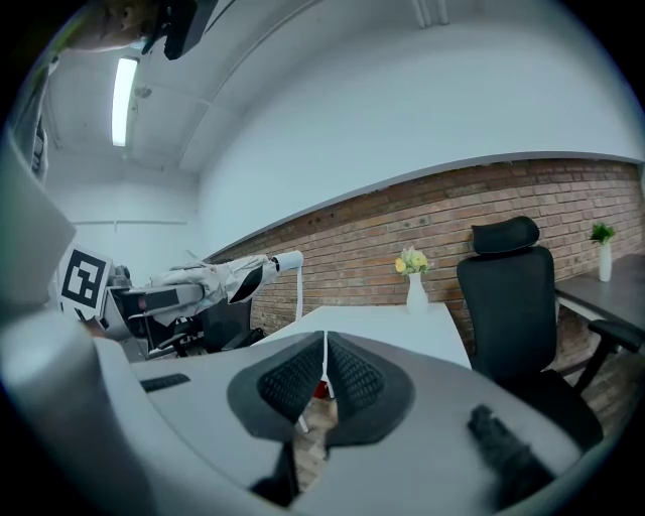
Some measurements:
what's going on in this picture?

it's a fisheye view from a gripper over light-coloured desks, with a robot arm on the left, black office chairs, flowers in a vase and a brick wall behind.

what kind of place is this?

an office-like room with desks

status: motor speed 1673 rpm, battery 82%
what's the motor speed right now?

the motor speed is 1673 rpm.

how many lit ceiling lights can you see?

there's one lit ceiling light.

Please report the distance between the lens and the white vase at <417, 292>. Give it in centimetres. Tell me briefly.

64.5 cm.

